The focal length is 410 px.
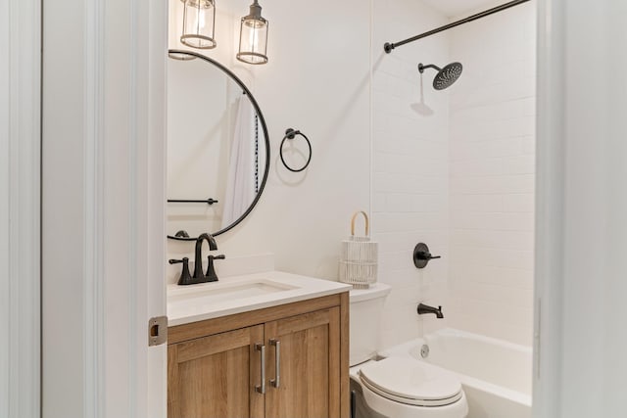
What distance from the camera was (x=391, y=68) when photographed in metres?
2.53

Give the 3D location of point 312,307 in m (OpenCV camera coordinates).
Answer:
(-0.01, 0.36, 1.49)

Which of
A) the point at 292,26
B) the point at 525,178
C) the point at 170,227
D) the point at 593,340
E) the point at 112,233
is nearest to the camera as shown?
the point at 593,340

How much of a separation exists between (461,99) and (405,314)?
1.55 metres

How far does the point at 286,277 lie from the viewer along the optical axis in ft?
5.85

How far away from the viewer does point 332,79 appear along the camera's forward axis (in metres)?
2.21

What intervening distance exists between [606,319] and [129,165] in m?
0.73

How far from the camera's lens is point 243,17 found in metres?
1.79

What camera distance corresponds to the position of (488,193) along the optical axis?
2.72 meters

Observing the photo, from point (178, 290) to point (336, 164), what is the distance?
1107mm

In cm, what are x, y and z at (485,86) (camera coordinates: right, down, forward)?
(116, -83, 274)

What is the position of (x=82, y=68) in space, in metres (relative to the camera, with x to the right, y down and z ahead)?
(-0.41, -0.25, 0.72)

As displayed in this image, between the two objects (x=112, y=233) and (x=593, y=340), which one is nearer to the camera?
(x=593, y=340)

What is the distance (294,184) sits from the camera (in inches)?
80.3

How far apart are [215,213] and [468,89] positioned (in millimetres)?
2039

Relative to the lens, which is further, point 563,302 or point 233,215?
point 233,215

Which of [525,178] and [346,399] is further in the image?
[525,178]

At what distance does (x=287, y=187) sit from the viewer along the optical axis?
79.0 inches

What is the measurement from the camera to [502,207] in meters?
2.65

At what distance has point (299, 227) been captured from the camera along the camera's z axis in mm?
2059

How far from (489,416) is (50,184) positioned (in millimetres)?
2067

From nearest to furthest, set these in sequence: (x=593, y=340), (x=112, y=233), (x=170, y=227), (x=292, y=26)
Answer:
(x=593, y=340) → (x=112, y=233) → (x=170, y=227) → (x=292, y=26)

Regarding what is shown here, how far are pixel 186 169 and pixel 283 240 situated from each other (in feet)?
1.91
